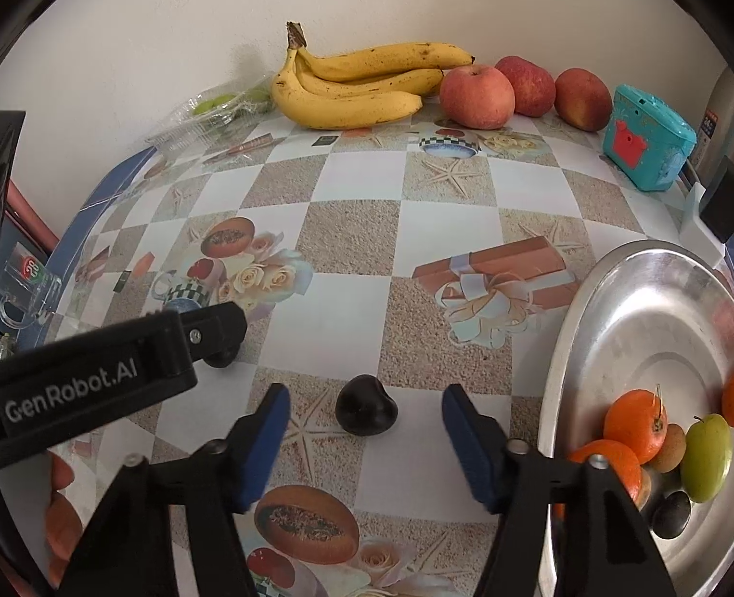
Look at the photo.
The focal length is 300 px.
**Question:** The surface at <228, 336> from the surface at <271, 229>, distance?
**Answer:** 10.4 centimetres.

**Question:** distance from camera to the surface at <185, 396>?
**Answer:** 14.9 centimetres.

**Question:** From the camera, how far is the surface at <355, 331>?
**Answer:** 15.3 centimetres.

